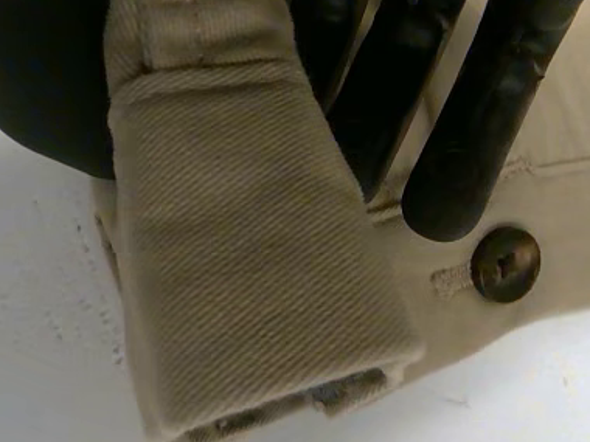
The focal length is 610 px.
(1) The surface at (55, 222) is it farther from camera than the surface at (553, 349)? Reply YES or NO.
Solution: NO
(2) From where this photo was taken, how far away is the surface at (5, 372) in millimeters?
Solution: 119
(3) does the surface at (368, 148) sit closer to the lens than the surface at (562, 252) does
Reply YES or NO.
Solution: YES
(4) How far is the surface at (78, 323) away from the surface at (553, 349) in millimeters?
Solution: 120
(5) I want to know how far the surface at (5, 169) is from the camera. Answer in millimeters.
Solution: 127
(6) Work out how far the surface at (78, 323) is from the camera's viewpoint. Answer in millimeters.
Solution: 126
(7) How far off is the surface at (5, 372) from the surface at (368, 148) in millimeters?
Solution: 85
